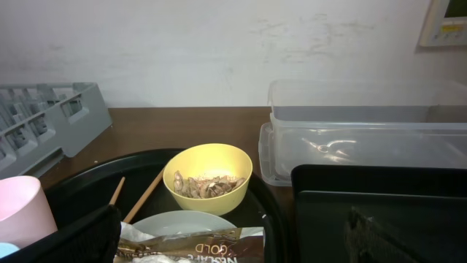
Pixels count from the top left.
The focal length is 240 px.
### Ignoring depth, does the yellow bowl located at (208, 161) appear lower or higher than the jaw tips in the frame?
Higher

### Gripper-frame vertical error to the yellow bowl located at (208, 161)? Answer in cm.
Down: 12.4cm

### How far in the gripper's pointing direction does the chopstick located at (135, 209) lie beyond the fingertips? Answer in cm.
17.4cm

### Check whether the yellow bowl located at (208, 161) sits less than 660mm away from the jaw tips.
Yep

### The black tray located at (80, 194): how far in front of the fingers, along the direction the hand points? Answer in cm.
21.6cm

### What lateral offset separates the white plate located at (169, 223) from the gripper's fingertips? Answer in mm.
Left: 76mm

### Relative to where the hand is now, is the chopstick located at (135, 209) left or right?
Left

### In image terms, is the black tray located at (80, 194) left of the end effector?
Yep

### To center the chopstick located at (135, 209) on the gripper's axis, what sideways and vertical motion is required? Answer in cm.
Left: 13.1cm, down: 15.8cm

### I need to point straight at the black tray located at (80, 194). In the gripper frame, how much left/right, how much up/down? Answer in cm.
Left: 23.5cm, down: 17.0cm

